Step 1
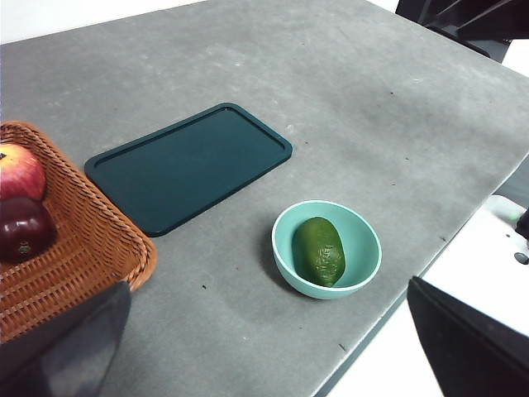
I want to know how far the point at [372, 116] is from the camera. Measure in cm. 68.6 cm or so.
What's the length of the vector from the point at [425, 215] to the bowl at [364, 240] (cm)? ~14.9 cm
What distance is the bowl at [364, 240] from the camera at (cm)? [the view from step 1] About 43.7 cm from the camera.
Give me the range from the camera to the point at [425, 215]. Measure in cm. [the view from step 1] Roughly 53.4 cm.
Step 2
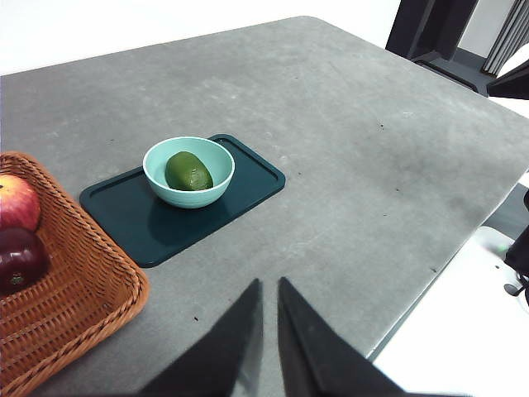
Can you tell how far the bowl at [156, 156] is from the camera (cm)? About 53.2 cm from the camera.
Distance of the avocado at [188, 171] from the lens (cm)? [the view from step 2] The camera is 51.5 cm from the avocado at [188, 171].
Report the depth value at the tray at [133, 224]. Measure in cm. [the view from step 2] Approximately 49.5 cm.
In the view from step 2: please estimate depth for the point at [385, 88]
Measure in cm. The camera is 89.8 cm from the point at [385, 88].
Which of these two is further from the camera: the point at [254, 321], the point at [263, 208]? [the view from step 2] The point at [263, 208] sits farther back.
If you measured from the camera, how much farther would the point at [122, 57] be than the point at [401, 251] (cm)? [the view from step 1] About 22.7 cm further away.
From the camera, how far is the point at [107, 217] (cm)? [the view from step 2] Roughly 49.6 cm.
